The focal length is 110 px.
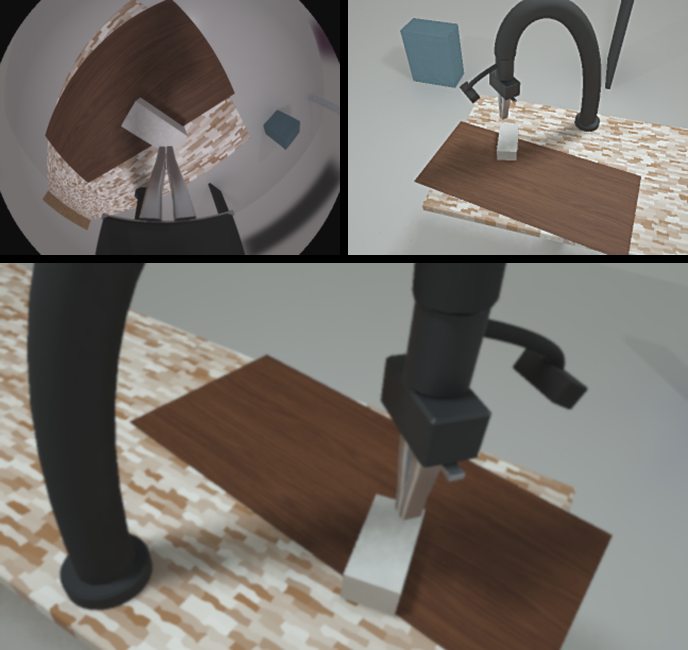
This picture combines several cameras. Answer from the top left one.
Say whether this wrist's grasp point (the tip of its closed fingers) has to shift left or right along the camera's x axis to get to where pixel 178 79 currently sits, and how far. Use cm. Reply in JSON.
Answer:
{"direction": "right", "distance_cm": 2.4}

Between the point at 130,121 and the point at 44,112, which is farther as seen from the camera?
the point at 44,112

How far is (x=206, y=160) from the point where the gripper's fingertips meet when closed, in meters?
0.217

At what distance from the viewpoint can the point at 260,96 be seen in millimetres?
1087

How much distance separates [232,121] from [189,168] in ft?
0.635

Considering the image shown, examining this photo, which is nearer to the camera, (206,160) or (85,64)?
(85,64)

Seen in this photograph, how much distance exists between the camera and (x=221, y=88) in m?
0.239

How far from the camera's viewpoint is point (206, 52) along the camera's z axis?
0.203 m

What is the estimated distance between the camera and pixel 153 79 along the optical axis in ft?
0.742

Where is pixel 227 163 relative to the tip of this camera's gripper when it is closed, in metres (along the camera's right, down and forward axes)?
(0.893, 0.506, 1.344)

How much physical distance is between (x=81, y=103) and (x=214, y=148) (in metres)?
0.401

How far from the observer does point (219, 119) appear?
27.4 cm

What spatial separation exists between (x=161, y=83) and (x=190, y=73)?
0.069 meters

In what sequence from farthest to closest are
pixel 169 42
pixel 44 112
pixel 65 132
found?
1. pixel 44 112
2. pixel 65 132
3. pixel 169 42

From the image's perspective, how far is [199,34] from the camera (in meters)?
0.184

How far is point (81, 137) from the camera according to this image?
0.908ft

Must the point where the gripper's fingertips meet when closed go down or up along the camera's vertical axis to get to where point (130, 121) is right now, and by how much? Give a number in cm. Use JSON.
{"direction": "up", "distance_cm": 4.8}

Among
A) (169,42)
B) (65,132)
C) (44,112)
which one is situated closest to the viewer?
(169,42)

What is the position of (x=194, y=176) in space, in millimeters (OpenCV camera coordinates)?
(84, 172, 360)

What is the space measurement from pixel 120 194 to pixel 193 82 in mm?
510

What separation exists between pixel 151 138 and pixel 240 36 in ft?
4.708

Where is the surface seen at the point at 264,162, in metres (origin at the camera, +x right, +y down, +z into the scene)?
(1.876, 0.696, 1.624)

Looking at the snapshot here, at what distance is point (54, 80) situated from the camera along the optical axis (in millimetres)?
846

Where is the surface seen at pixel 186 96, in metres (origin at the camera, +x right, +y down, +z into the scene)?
(0.037, -0.071, 0.245)

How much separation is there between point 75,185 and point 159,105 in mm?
614

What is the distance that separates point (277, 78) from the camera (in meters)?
0.972
